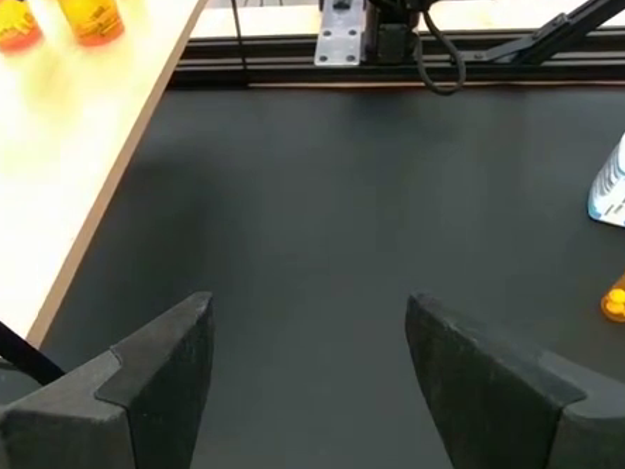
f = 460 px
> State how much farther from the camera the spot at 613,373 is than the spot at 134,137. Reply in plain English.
I'd say 4.2 cm.
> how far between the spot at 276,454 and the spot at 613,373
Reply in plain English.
The distance is about 22.8 cm.
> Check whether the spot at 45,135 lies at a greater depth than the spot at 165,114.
No.
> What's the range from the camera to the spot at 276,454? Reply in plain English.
Roughly 29.1 cm.
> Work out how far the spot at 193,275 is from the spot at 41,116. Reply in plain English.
Best guess: 16.7 cm.
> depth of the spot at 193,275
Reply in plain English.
About 37.8 cm.
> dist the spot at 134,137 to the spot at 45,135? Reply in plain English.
Straight line: 5.6 cm.
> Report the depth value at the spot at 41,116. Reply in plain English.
Close to 28.2 cm.
